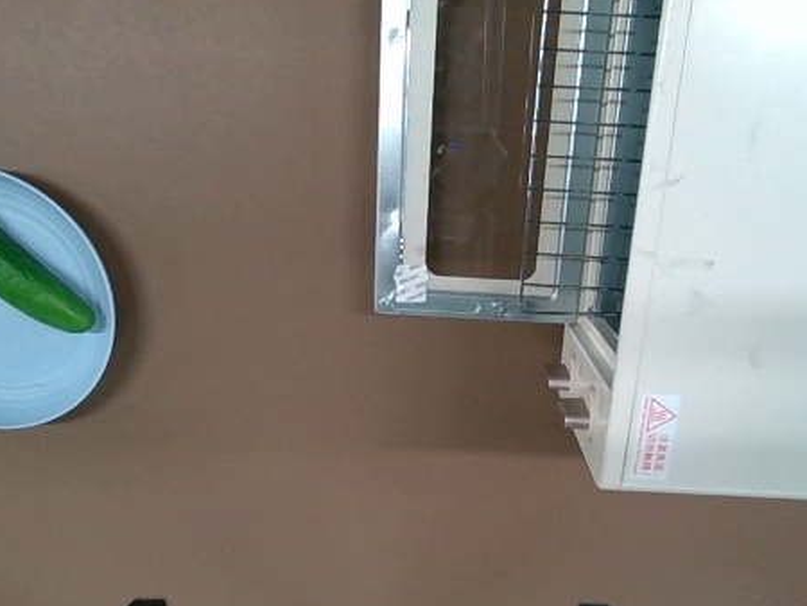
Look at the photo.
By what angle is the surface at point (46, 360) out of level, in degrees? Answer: 3
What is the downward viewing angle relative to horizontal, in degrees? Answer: 76
